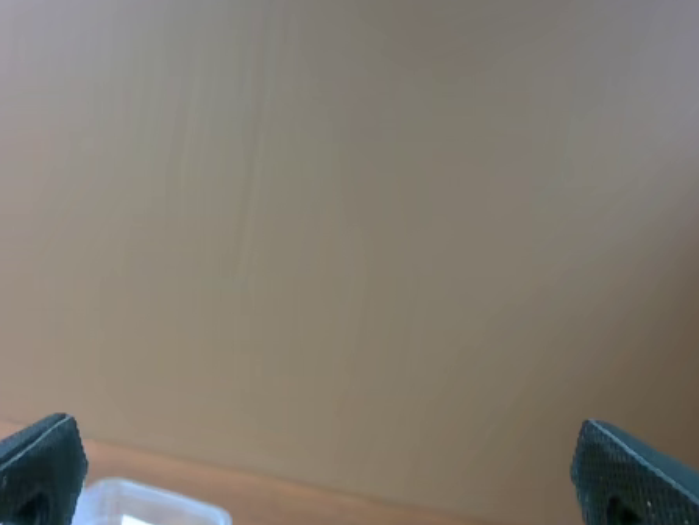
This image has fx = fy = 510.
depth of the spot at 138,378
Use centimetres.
66.2
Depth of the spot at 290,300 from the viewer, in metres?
0.625
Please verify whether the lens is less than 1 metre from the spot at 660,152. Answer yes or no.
Yes.
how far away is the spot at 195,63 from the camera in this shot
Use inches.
23.6
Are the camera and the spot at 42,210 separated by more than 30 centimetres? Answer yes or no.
Yes.
